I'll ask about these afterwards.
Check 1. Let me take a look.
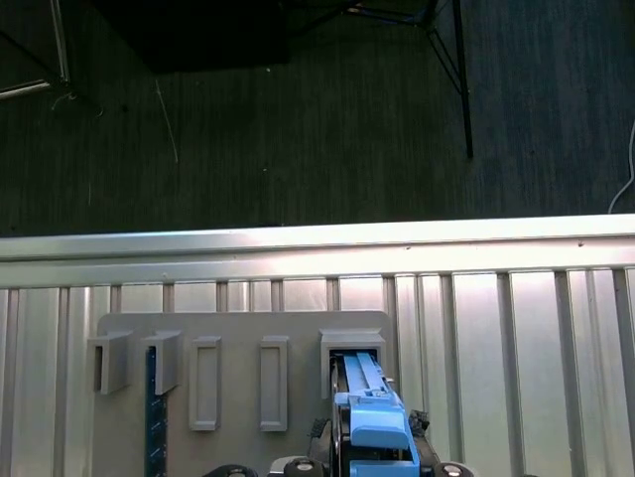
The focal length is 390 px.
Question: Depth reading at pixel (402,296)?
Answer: 27.4 cm.

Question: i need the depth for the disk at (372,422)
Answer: 13.4 cm.

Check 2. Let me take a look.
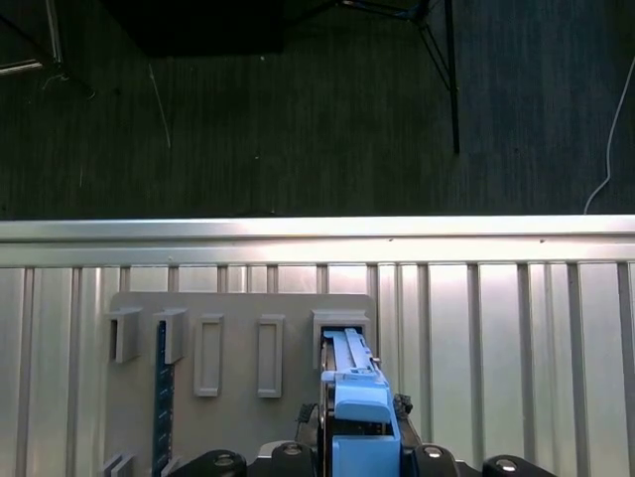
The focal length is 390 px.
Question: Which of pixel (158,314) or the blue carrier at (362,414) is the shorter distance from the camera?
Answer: The blue carrier at (362,414).

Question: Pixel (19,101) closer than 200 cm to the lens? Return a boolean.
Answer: True

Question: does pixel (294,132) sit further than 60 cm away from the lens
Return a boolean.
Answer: True

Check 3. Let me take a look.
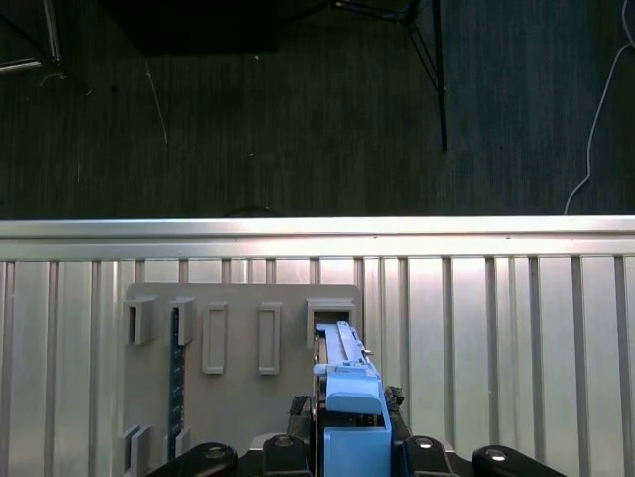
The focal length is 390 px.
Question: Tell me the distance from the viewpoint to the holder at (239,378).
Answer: 33.7 cm.

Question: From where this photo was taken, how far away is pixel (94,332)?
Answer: 34.8 cm.

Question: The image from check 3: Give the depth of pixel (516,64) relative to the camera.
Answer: 116.5 cm.

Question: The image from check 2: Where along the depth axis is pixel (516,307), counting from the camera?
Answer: 30.8 cm.

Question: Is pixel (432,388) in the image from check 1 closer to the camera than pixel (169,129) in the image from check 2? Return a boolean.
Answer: True

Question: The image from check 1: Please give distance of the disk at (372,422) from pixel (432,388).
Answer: 15.4 cm.

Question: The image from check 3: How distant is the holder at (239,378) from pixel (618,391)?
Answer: 33.7 cm.

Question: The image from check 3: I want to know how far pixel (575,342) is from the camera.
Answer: 35.0 cm.

